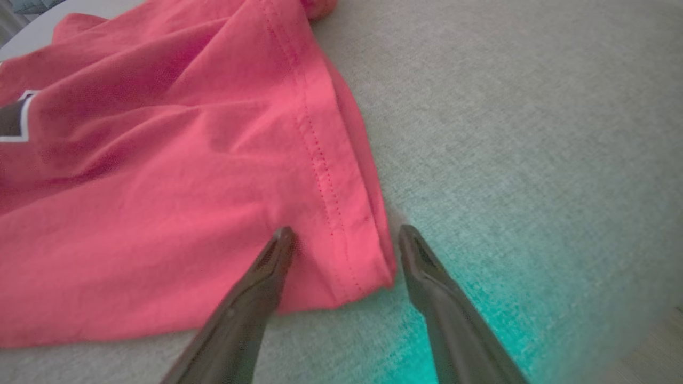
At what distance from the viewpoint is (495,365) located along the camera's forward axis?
0.06 m

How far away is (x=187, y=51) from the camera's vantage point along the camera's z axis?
0.15 m

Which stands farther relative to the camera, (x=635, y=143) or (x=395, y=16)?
(x=395, y=16)

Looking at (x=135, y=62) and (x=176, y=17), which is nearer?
(x=135, y=62)

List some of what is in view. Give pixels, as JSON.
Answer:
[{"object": "grey sofa seat cushion", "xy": [507, 133]}, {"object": "red jersey", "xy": [160, 186]}]

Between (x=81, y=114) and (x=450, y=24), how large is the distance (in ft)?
0.68

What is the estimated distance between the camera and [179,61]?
0.15m

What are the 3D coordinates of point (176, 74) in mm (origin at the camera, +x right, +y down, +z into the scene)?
(-96, -81, 149)

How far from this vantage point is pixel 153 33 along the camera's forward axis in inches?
6.57

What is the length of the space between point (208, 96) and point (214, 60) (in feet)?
0.06

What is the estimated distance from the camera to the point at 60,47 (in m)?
0.16

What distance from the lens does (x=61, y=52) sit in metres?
0.16

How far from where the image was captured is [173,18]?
16.8 cm

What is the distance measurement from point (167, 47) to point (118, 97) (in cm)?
4.0

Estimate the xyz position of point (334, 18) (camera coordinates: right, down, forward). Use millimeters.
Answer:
(-5, -125, 165)

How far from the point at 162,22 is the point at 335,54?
124mm

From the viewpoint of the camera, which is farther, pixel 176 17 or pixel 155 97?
pixel 176 17

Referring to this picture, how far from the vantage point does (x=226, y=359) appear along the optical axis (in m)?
0.06
